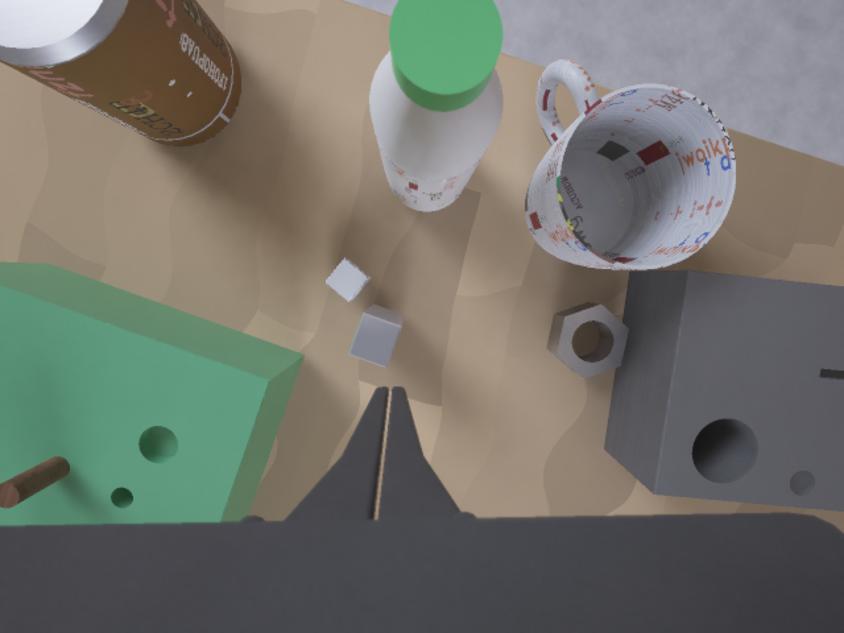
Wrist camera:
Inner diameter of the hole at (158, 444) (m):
0.02 m
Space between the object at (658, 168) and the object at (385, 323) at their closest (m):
0.09 m
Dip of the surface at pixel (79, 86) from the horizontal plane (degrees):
90°
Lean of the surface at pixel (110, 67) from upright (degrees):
0°
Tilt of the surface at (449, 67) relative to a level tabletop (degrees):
0°
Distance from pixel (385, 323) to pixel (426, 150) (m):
0.09 m
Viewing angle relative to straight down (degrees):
5°
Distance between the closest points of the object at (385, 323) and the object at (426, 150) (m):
0.06 m
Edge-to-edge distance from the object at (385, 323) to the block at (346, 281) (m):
0.01 m
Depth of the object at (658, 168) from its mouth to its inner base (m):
0.08 m
